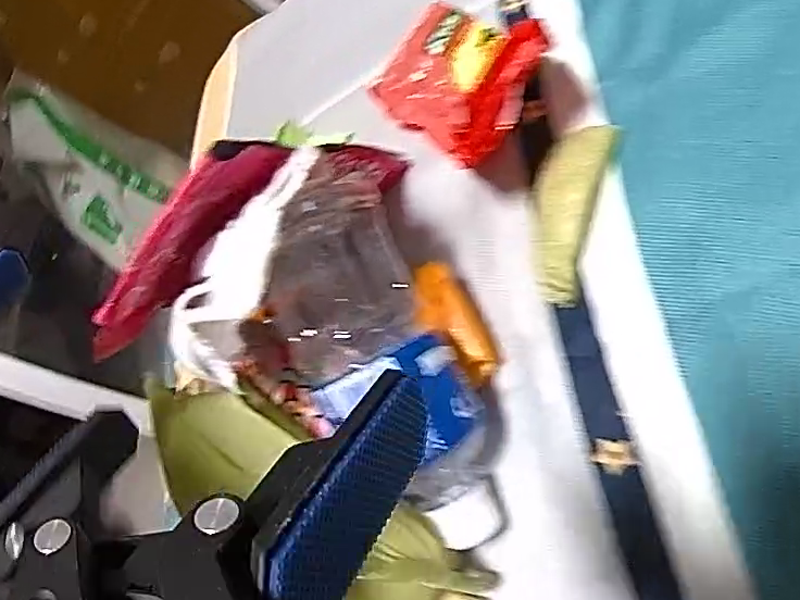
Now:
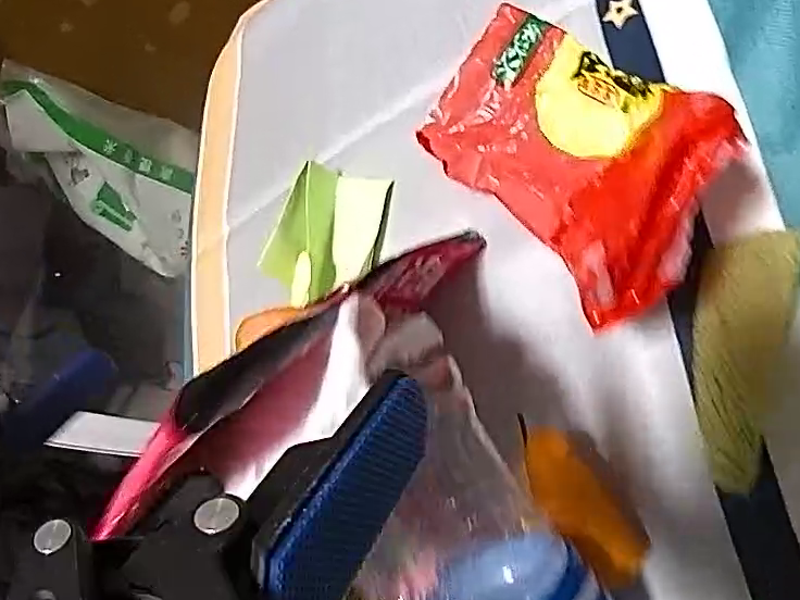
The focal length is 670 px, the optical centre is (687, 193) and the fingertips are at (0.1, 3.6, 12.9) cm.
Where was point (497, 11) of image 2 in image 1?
[430, 8]
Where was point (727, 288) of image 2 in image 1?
[561, 163]
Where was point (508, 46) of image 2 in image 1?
[436, 30]
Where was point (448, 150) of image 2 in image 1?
[389, 100]
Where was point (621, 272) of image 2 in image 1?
[478, 143]
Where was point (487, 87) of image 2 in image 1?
[420, 58]
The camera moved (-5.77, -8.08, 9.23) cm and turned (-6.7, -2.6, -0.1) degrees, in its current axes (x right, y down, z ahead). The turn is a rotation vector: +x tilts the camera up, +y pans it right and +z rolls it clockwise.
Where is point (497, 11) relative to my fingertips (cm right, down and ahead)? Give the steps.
Match in image 1: (430, 8)
Lens distortion: too large to triangulate
Depth by eye ≈ 28.9 cm
Right of the camera ≈ -8.7 cm
Down from the camera ≈ -8.3 cm
From the fingertips = (right, down, depth) − fingertips = (-8.7, -8.3, 28.9) − (0.1, 3.6, 12.9) = (-8.8, -11.9, 16.0) cm
Between the fingers? no
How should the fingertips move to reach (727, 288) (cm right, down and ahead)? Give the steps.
Match in image 1: (561, 163)
Lens distortion: small
With the camera's turn undone = (561, 163) rotated by (6.7, 2.6, 0.1) degrees = (591, 84)
Shift in y = 84 − 288 = -204 px
Pixels from centre = 84 − 193 = -109 px
Depth = (focal length × move down − pixels from centre × move ahead) / shift = (670 × (-8.08) − (-109) × 9.23) / (-204) = (-5413.6 − (-1006.07)) / (-204) = -4407.53 / (-204) = 21.6 cm
Right of the camera = (x − centre x) × depth / focal length = (727 − 687) × 21.6 / 670 = 1.3 cm
Down from the camera = (y − centre y) × depth / focal length = (288 − 193) × 21.6 / 670 = 3.1 cm
From the fingertips = (right, down, depth) − fingertips = (1.3, 3.1, 21.6) − (0.1, 3.6, 12.9) = (1.2, -0.5, 8.7) cm
Between the fingers? no
